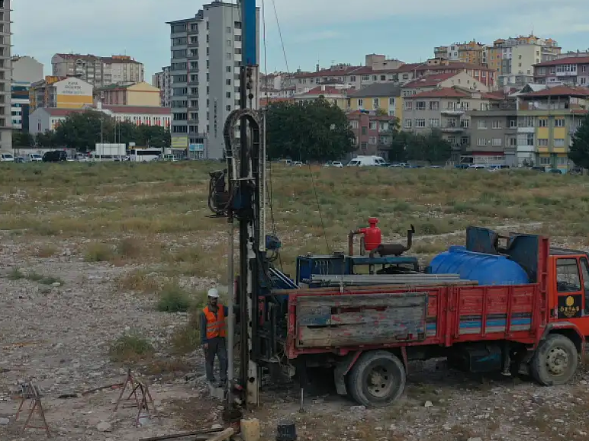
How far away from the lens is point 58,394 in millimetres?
13896

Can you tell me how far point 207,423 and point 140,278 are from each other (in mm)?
11526

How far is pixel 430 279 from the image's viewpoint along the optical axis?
532 inches

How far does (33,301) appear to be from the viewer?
2166 centimetres

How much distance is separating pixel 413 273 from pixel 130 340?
5.20m

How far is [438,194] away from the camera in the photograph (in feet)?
181

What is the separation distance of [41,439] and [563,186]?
54742 mm

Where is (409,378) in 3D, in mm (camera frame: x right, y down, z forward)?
(1735, 2394, 14522)

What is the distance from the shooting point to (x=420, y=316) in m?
12.9

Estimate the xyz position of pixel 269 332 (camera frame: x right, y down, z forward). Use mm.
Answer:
(-323, 1473, 12690)

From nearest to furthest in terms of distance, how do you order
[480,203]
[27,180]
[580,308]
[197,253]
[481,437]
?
[481,437] < [580,308] < [197,253] < [480,203] < [27,180]

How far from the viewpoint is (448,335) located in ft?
43.4

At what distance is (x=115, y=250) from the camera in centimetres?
2944

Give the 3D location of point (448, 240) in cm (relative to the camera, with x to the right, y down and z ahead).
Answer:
(543, 70, 3372)

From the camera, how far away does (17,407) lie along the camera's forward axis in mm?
13164

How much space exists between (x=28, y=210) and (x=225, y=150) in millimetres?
34704

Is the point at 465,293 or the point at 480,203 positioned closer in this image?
the point at 465,293

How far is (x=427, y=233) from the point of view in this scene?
119 feet

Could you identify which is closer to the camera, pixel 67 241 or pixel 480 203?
pixel 67 241

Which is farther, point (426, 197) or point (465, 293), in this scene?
point (426, 197)

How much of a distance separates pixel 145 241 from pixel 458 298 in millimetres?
20337

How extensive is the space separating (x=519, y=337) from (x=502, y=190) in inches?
1806

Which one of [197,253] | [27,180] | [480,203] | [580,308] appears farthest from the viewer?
[27,180]
